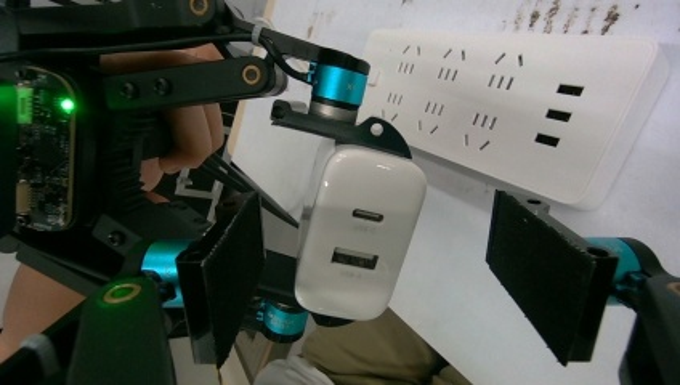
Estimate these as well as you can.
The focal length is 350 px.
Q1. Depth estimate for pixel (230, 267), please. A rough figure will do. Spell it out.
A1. Eight centimetres

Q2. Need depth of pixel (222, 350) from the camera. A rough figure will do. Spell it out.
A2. Eight centimetres

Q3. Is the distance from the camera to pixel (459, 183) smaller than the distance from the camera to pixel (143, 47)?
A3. No

